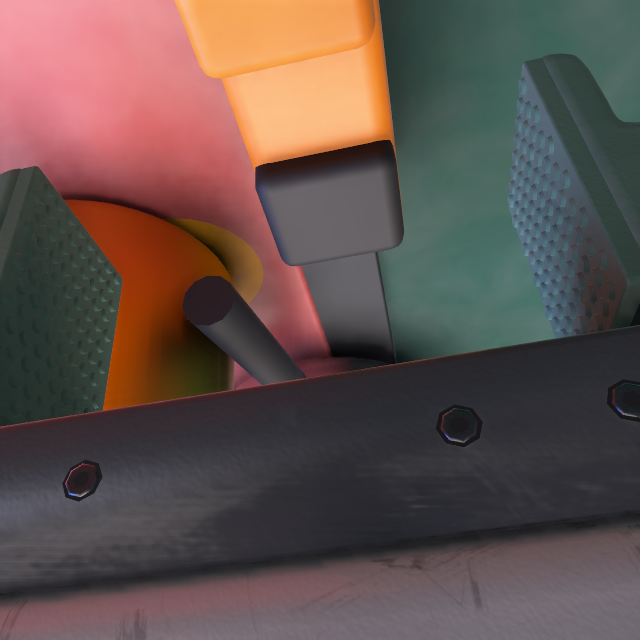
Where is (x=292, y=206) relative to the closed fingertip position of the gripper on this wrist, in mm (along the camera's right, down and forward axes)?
(-3, -10, 72)

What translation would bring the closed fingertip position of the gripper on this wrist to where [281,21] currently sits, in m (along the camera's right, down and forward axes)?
(-0.002, -0.037, 0.002)

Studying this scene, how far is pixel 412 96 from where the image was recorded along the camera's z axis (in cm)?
23.5

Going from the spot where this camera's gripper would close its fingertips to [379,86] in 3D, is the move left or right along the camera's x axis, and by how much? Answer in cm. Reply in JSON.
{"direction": "right", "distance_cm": 2.4}

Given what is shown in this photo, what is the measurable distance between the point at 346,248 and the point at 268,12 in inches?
3.94

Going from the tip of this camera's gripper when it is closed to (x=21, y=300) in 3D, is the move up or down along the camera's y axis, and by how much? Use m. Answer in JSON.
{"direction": "down", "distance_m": 0.025}

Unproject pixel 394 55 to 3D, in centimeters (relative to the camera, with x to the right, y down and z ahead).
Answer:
(2.8, -9.9, 22.0)

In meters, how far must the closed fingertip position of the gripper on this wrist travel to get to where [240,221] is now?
0.15

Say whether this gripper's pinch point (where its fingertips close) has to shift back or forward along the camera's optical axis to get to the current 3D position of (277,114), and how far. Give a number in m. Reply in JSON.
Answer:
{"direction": "forward", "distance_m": 0.055}

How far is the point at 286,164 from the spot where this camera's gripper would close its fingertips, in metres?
0.07

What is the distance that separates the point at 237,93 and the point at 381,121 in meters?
0.05

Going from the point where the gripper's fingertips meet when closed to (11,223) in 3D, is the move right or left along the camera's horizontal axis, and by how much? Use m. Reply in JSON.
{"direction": "left", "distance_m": 0.050}

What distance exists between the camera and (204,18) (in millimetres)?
129

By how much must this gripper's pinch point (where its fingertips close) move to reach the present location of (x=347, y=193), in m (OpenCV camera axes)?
(0.016, -0.013, 0.069)

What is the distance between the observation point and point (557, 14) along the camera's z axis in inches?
8.33

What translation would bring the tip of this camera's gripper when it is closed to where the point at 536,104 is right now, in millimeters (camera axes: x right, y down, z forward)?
(44, -9, -25)

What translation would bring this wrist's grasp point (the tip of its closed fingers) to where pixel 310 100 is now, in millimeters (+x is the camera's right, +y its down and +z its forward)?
(3, -38, 51)

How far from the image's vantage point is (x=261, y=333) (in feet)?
0.86

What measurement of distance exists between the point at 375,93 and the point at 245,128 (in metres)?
0.04

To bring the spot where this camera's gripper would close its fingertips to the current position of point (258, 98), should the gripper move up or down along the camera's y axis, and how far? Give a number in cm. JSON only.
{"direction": "up", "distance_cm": 3.8}
